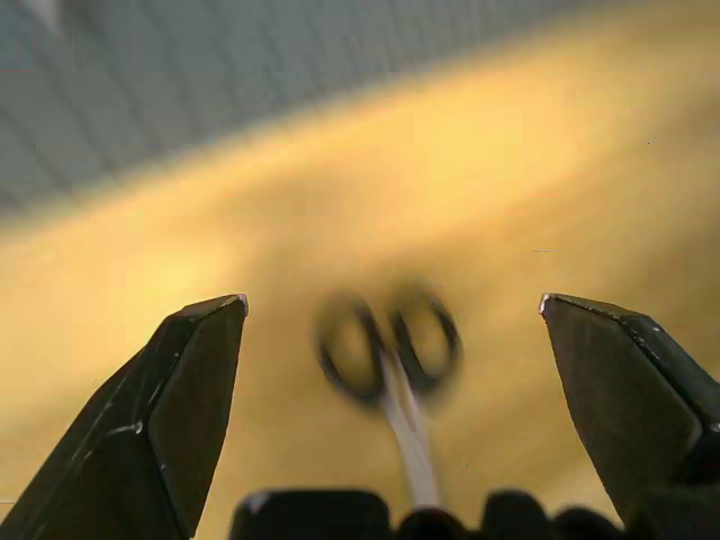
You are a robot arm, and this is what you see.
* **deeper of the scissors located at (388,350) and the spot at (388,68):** The spot at (388,68)
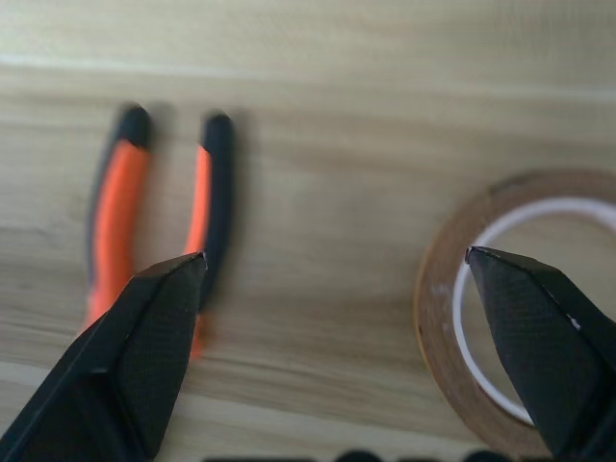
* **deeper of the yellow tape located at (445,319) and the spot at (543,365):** The yellow tape located at (445,319)
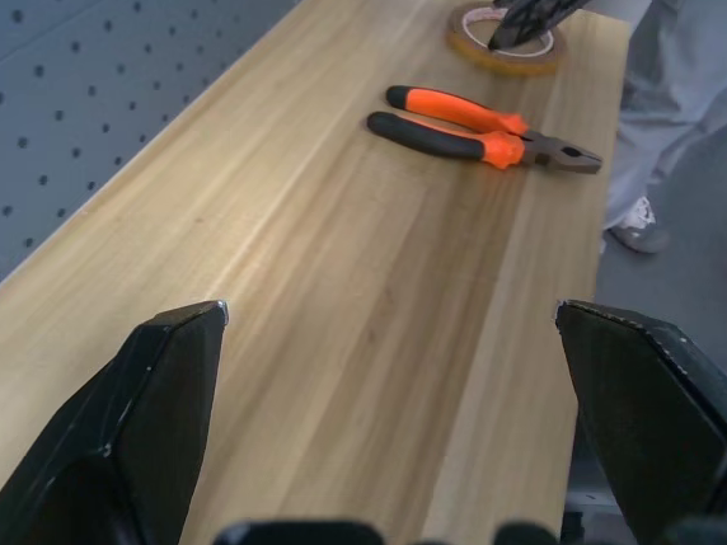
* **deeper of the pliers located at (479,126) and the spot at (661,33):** The spot at (661,33)
